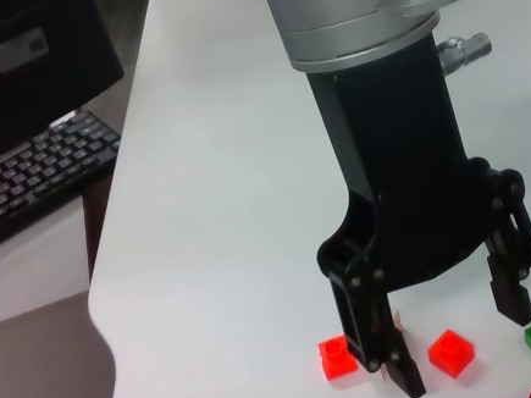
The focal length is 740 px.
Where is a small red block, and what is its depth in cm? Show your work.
Pixel: (453, 349)
Edge pixels: (435, 339), (467, 366)
Size in pixels = sqrt((467 - 435)^2 + (366 - 339)^2) = 42 px
Actual size ≈ 1.9 cm
Depth = focal length * actual size / size in pixels = 740 * 1.9 / 42 = 33.5 cm
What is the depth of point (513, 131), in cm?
45.2
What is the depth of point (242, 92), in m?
0.538
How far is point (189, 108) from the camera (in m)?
0.536
